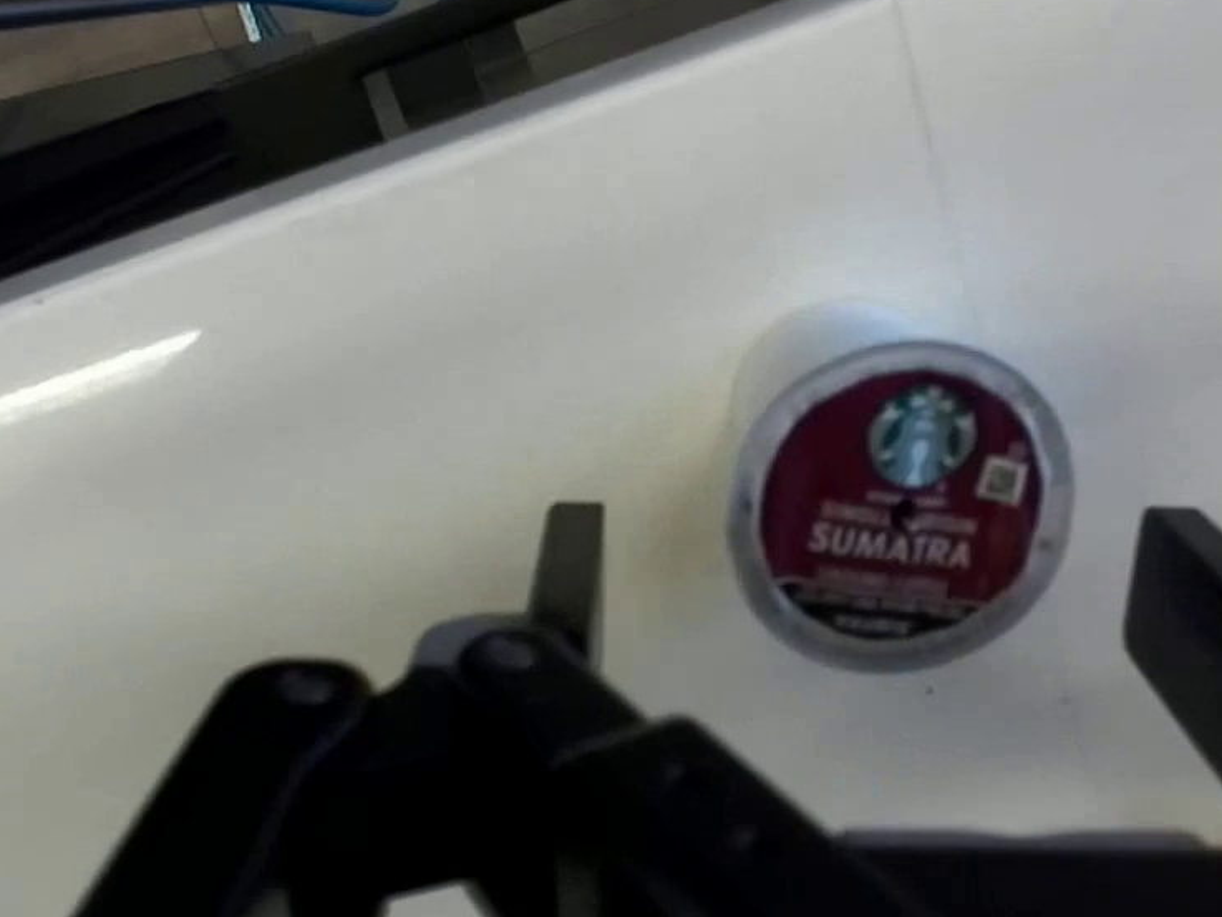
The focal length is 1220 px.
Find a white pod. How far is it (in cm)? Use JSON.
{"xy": [902, 491], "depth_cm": 18.7}
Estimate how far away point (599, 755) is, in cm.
9.6
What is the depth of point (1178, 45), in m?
0.189
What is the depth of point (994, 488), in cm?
18.6
